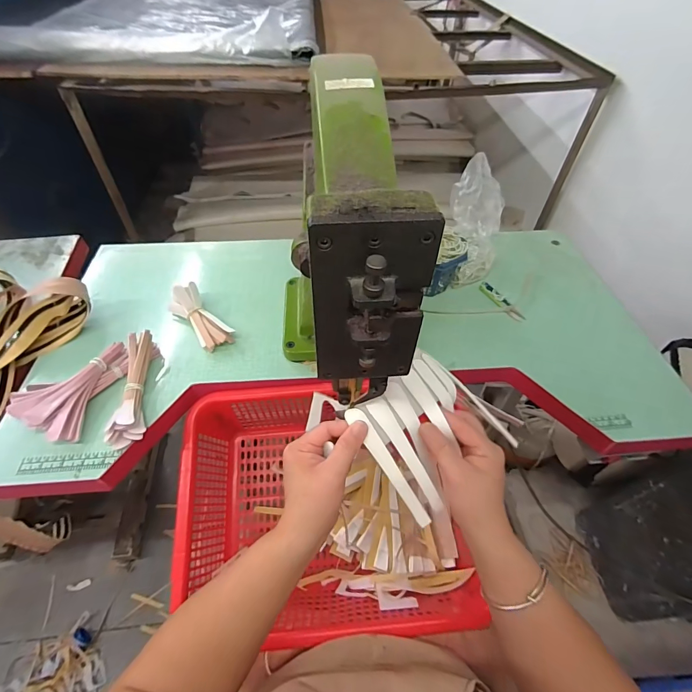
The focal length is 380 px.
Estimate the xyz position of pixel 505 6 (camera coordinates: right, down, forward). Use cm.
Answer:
(70.4, -149.4, 165.8)

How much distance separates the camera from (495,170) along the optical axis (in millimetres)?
1907

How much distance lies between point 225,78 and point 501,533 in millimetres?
1319

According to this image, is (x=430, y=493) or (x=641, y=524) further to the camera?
(x=641, y=524)

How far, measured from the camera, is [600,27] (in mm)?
1149

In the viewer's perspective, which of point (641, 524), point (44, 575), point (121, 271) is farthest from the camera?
point (44, 575)

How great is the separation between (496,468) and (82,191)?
1.755m

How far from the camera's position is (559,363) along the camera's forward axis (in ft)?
2.015

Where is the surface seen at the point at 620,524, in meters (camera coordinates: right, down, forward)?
(0.617, 0.401, 0.847)

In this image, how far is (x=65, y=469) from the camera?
472 mm

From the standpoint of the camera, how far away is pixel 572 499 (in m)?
1.032

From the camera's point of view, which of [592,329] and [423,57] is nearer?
[592,329]

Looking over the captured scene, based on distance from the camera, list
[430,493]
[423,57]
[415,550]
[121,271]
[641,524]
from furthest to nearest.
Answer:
[423,57] > [641,524] > [121,271] > [415,550] > [430,493]

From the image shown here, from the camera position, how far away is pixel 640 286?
3.851ft

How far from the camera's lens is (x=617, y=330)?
0.623 meters

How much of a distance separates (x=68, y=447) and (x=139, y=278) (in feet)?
1.115

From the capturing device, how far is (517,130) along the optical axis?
64.67 inches

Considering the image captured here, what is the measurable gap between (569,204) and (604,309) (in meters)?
0.908

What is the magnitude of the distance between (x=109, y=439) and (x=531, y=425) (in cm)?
107.0

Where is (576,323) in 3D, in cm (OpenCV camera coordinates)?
(39.4, -3.8, 64.4)

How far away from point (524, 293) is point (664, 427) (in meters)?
0.294

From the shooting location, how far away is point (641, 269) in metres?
1.162
